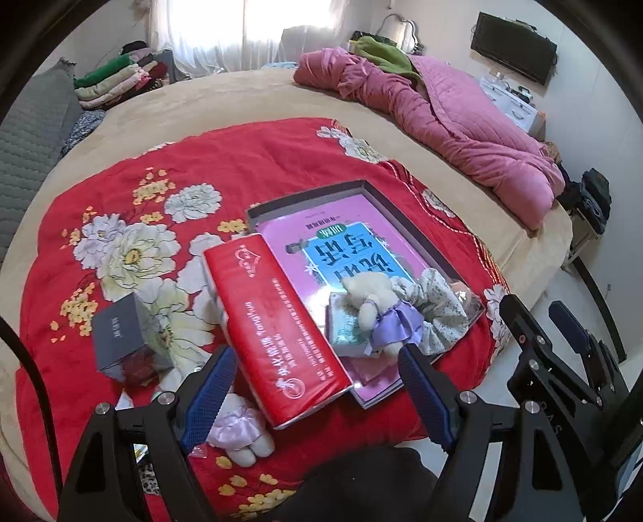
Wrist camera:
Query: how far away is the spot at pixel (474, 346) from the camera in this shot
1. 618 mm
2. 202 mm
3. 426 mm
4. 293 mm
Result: 4
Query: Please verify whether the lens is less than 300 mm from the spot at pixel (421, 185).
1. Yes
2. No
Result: 2
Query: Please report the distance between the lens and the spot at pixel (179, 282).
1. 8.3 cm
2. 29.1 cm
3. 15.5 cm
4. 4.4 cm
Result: 2
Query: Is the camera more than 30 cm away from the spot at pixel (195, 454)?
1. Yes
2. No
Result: 2
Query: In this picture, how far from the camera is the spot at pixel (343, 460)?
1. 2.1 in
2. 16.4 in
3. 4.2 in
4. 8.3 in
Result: 4
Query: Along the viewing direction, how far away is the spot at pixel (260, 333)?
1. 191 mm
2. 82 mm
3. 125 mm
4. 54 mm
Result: 1
